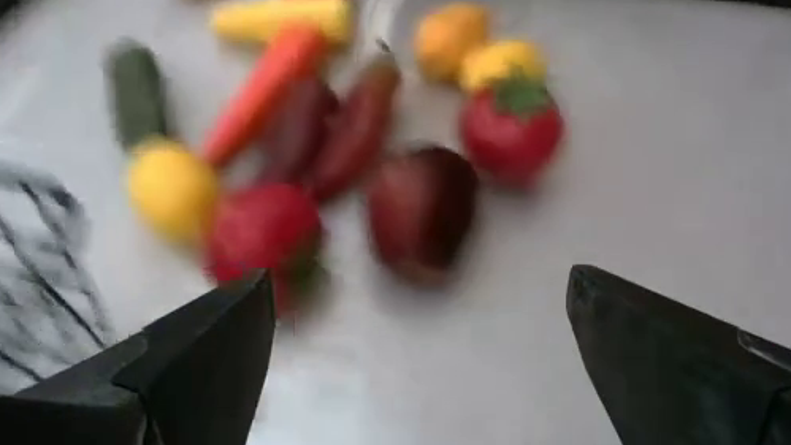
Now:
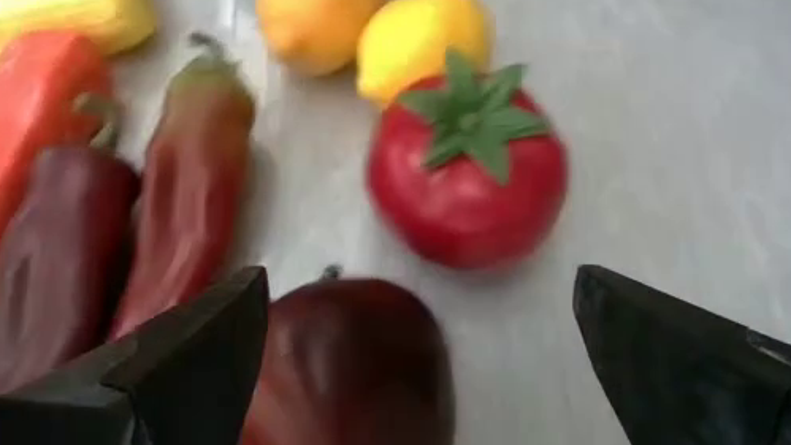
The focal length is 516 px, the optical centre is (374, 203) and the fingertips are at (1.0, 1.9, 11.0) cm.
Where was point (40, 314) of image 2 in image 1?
[281, 151]
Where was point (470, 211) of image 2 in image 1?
[507, 139]
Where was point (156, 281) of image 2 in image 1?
[339, 151]
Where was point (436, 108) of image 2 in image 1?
[500, 89]
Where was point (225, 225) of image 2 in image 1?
[378, 135]
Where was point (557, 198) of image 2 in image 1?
[556, 140]
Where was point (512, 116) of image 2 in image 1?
[537, 98]
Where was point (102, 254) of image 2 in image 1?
[314, 133]
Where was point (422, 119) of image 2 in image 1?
[493, 93]
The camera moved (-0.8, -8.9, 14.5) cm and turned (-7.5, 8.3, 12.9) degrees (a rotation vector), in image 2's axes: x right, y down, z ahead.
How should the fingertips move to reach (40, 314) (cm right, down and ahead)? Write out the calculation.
In image 1: (281, 151)
Lens distortion: small
Corrected for the turn = (281, 151) rotated by (7.5, -8.3, -12.9) degrees = (181, 111)
Parallax in y = 111 - 314 = -203 px
Pixels from centre = 111 - 203 = -92 px
Depth = (focal length × move down - pixels from centre × move ahead) / parallax = (516 × (-8.9) - (-92) × 14.5) / (-203) = (-4592.4 - (-1334)) / (-203) = -3258.4 / (-203) = 16.1 cm
Right of the camera ≈ -10.6 cm
Down from the camera ≈ 3.5 cm
Offset = (right, down, depth) - fingertips = (-10.6, 3.5, 16.1) - (1.0, 1.9, 11.0) = (-11.6, 1.6, 5.1) cm
Between the fingers? no
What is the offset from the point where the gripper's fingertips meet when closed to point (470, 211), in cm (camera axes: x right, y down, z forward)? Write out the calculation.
In image 1: (507, 139)
Lens distortion: small
Corrected for the turn = (507, 139) rotated by (7.5, -8.3, -12.9) degrees = (408, 52)
Parallax in y = 52 - 211 = -159 px
Pixels from centre = 52 - 203 = -151 px
Depth = (focal length × move down - pixels from centre × move ahead) / parallax = (516 × (-8.9) - (-151) × 14.5) / (-159) = (-4592.4 - (-2189.5)) / (-159) = -2402.9 / (-159) = 15.1 cm
Right of the camera = (x - centre x) × depth / focal length = (470 - 374) × 15.1 / 516 = 2.8 cm
Down from the camera = (y - centre y) × depth / focal length = (211 - 203) × 15.1 / 516 = 0.2 cm
Offset = (right, down, depth) - fingertips = (2.8, 0.2, 15.1) - (1.0, 1.9, 11.0) = (1.8, -1.7, 4.1) cm
Between the fingers? no
